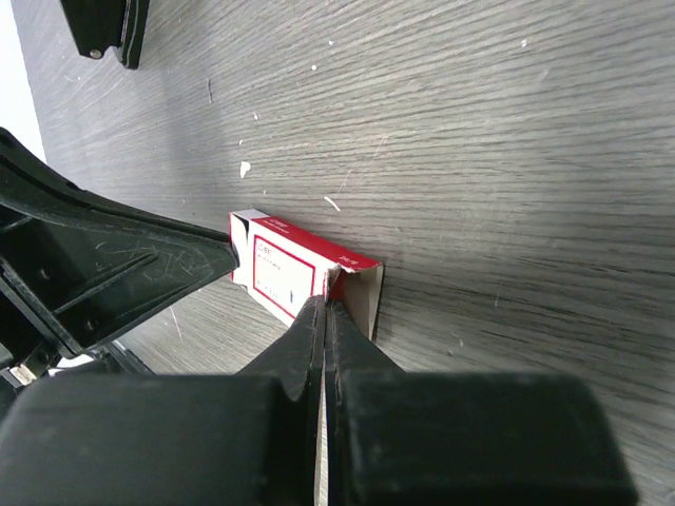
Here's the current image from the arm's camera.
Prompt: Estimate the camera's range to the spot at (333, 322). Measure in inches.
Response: The camera is 4.6 in from the spot at (333, 322).

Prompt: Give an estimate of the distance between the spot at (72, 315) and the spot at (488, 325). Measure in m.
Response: My estimate is 0.172 m.

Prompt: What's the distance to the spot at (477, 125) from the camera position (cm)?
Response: Roughly 11.1 cm.

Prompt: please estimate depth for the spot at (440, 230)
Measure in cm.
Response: 12.7 cm, roughly.

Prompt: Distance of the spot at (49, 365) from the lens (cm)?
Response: About 17.5 cm.

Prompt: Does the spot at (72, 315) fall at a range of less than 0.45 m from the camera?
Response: Yes

